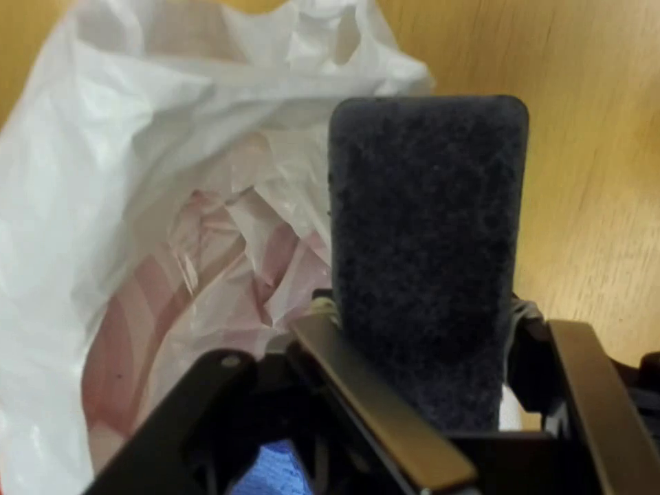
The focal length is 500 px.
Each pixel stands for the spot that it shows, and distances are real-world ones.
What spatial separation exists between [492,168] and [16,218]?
0.155 m

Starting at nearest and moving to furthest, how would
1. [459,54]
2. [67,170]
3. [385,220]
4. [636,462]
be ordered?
[636,462], [385,220], [67,170], [459,54]

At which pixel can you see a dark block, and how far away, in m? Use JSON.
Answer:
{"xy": [430, 207], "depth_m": 0.131}

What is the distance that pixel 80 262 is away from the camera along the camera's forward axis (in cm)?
17.3

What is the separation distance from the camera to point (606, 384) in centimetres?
10.3

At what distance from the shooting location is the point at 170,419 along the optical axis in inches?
3.60

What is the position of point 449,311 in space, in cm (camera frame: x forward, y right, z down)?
(13.9, 3.3, 1.8)

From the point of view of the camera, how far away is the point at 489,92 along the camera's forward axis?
0.318 metres

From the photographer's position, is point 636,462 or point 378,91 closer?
point 636,462

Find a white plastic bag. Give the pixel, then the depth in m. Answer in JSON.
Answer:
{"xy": [45, 192], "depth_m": 0.168}

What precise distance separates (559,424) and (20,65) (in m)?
0.402

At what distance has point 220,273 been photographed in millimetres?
333

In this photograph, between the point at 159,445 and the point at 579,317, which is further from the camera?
the point at 579,317

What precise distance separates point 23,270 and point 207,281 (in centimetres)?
16.5

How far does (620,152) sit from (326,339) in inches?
10.67

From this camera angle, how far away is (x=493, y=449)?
0.091 m

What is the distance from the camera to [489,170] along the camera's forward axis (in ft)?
0.418

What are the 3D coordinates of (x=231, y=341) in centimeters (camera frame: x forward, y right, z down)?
(33.4, -6.6, 6.3)

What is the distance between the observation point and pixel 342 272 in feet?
0.450
